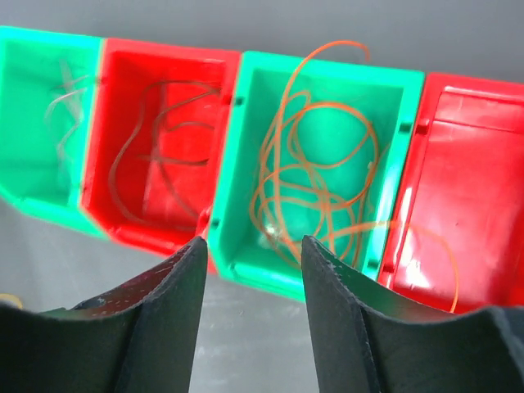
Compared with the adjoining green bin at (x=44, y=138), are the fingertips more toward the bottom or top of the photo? The fingertips are nearer the bottom of the photo than the adjoining green bin at (x=44, y=138).
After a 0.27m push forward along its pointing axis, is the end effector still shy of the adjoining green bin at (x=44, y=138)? no
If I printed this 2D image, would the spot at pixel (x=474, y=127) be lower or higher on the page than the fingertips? In the 2D image, the spot at pixel (x=474, y=127) appears higher than the fingertips.
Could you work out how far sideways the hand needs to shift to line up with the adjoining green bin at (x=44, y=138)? Probably 0.230m left.
